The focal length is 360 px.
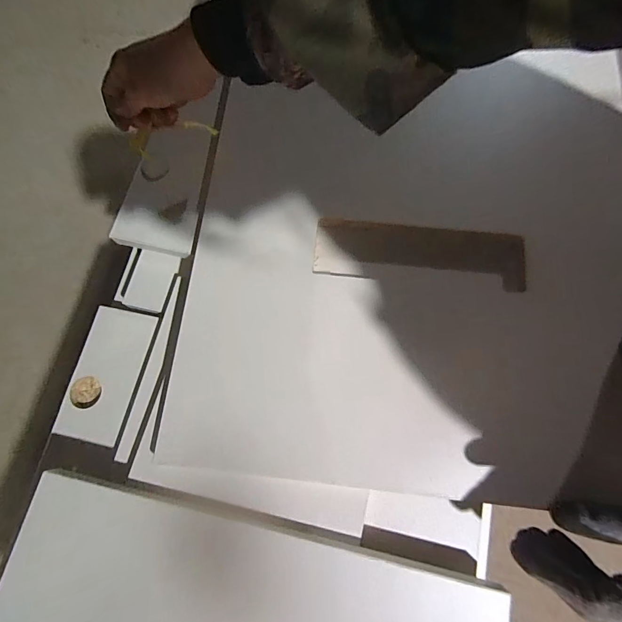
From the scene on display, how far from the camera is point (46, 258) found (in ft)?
4.273

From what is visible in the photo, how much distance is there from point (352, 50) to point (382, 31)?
0.096 ft

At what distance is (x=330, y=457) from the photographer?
33.5 cm

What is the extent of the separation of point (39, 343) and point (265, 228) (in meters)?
1.192

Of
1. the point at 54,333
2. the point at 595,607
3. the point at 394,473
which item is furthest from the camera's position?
the point at 54,333

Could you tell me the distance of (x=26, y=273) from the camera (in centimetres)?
127.0

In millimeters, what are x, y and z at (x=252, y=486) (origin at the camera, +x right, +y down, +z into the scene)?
(-52, 157, 326)

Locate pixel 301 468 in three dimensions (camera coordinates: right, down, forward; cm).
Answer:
(-0.9, 14.3, 33.0)

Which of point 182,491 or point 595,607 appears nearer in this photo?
point 595,607

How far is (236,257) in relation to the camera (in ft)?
1.270

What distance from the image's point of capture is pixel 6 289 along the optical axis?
4.053 ft

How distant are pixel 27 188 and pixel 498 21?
159.5 centimetres

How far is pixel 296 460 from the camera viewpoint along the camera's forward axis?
0.334 m

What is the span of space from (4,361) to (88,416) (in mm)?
1048

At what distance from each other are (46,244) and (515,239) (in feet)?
4.908

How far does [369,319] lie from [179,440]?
8.50 inches

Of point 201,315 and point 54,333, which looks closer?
point 201,315

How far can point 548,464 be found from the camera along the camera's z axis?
0.340 metres

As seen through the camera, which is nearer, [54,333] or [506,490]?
[506,490]

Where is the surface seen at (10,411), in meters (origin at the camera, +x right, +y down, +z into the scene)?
(-0.924, 0.310, 1.121)

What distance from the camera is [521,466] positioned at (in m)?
0.346

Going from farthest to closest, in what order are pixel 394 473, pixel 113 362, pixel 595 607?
pixel 113 362, pixel 394 473, pixel 595 607

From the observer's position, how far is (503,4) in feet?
0.681
